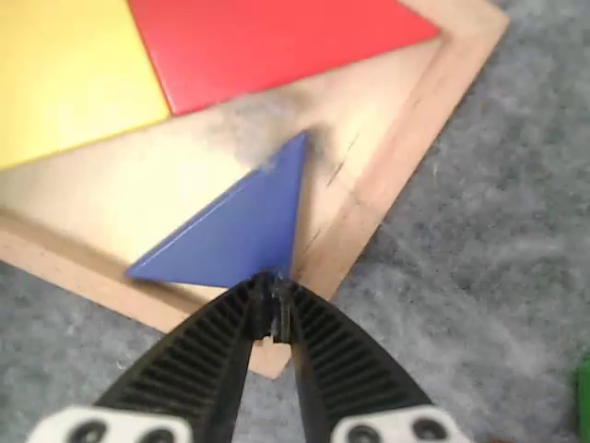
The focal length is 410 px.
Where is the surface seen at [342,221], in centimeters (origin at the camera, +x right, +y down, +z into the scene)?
(1.1, 0.0, 11.8)

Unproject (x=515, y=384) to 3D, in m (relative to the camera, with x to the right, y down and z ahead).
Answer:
(0.073, 0.056, 0.145)

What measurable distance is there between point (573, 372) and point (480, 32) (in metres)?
0.117

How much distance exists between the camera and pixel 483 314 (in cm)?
13.5

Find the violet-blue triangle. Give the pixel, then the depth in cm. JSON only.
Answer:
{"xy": [235, 232], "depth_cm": 12.4}

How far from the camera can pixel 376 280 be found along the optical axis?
0.132m

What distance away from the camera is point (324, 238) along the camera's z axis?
123 mm

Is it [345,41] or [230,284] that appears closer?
[345,41]

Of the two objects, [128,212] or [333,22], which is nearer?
[333,22]

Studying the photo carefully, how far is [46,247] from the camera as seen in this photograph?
120mm

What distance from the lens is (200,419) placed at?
7.7 centimetres

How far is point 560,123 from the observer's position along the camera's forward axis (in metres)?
0.115

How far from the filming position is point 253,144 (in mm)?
113

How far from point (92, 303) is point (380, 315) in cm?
9.3

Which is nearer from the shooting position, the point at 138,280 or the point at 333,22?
the point at 333,22

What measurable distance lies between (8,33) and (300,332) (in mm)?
104

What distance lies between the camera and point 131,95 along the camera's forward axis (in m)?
0.106

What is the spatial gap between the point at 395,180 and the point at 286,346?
0.203 feet
